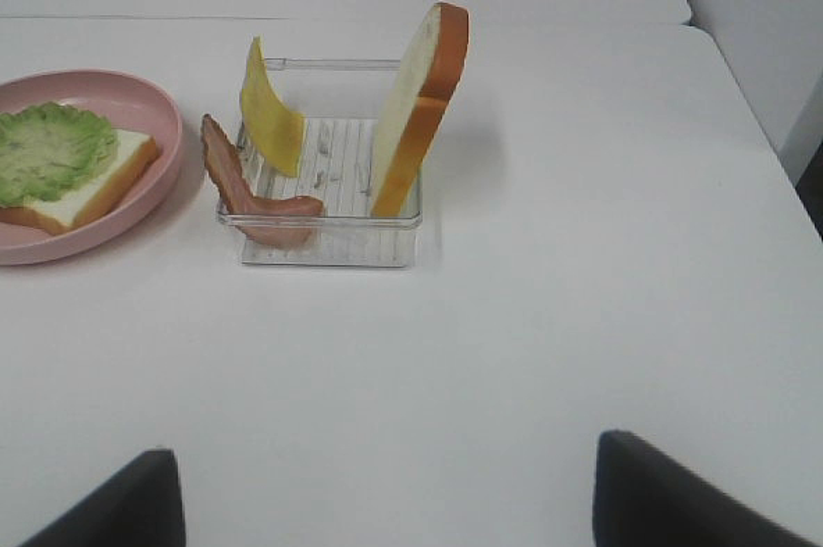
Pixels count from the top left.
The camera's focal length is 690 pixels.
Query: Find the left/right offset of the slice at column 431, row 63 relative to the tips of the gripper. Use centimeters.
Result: right by 3.9 cm
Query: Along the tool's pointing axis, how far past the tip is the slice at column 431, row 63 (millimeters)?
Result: about 344 mm
